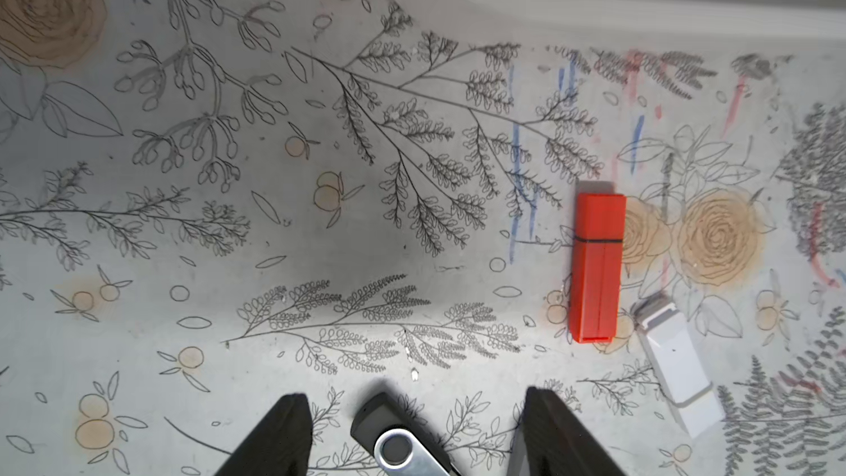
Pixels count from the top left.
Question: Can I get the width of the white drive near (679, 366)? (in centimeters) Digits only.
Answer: 1.9

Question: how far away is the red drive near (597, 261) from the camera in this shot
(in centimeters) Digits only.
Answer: 14.5

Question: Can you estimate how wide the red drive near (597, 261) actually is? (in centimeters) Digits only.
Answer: 1.9

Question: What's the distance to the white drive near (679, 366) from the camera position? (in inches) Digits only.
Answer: 6.1

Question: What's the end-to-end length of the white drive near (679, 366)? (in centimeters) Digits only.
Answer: 6.4

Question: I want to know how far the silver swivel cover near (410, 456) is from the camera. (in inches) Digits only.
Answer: 5.6

